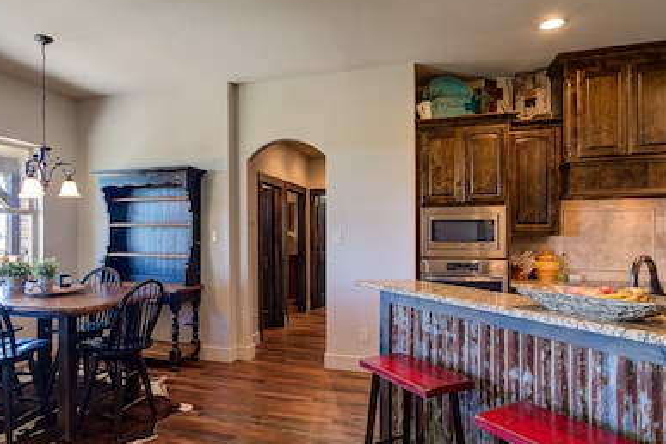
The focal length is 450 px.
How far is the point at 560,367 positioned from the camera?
1815 millimetres

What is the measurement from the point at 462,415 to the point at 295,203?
17.9ft

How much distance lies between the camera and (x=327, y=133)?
446cm

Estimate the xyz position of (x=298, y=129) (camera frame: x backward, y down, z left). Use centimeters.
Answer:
(-451, -91, 38)

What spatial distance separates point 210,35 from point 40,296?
2335mm

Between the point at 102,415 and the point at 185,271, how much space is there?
1816 millimetres

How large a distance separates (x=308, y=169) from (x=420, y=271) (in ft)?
13.5

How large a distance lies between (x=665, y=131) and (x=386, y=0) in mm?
2577

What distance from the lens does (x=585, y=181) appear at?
4162 mm

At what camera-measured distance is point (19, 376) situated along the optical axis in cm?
370

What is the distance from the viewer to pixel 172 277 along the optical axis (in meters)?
4.65

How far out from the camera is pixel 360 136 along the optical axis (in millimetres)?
4383

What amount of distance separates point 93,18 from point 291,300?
18.1 ft

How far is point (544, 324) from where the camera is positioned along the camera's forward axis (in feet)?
6.05

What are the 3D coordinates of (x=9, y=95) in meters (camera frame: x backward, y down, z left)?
(-4.11, -1.24, 3.18)

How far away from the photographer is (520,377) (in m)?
1.95

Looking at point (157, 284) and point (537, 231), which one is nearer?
point (157, 284)

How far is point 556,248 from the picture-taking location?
4.56 m

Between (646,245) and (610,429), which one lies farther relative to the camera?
(646,245)

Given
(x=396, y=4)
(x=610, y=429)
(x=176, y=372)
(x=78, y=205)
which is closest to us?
(x=610, y=429)

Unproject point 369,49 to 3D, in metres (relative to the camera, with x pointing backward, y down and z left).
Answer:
(-3.85, -1.43, -0.27)

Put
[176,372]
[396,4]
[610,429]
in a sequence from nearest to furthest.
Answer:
[610,429], [396,4], [176,372]
